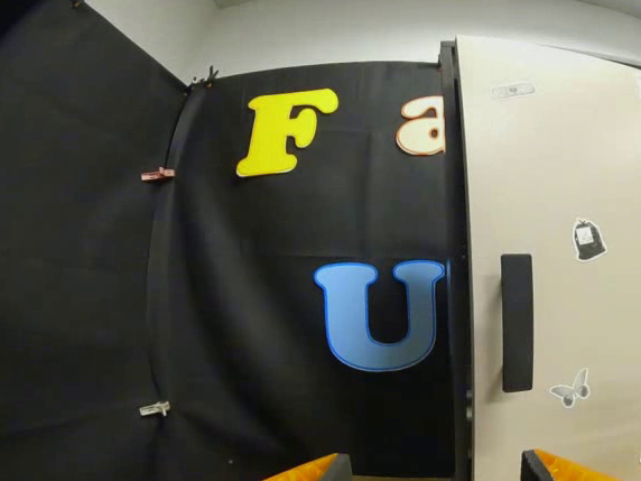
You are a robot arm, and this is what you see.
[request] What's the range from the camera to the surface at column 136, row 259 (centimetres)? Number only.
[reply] 89.2
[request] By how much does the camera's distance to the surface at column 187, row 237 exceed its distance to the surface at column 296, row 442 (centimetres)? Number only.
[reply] 15.5
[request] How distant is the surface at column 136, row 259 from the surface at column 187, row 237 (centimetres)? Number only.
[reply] 16.7
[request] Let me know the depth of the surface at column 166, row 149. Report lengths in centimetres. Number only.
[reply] 102.2
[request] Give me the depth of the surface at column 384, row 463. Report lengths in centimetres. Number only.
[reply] 75.5
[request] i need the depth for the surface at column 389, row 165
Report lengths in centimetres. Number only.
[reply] 92.4
